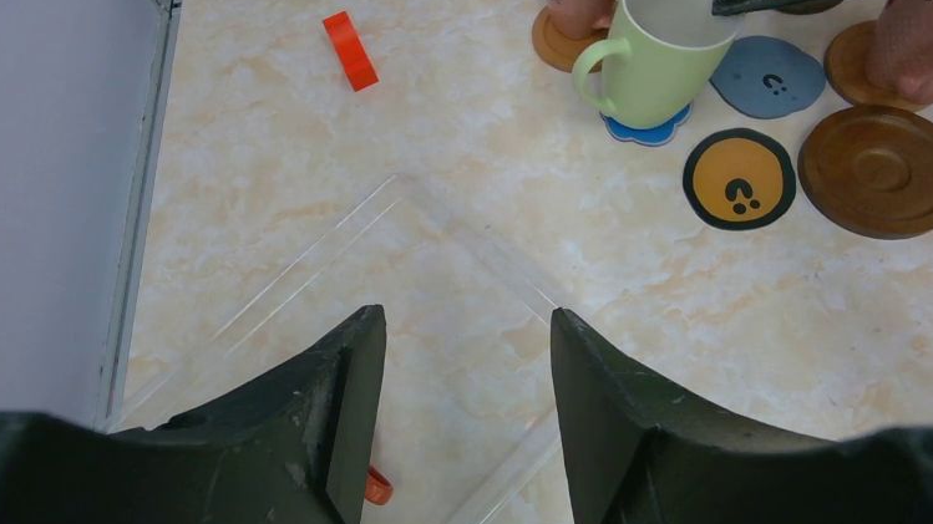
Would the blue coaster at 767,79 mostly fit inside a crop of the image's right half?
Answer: Yes.
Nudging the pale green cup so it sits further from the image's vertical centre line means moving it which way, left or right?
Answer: Right.
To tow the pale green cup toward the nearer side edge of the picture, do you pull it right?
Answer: Yes.
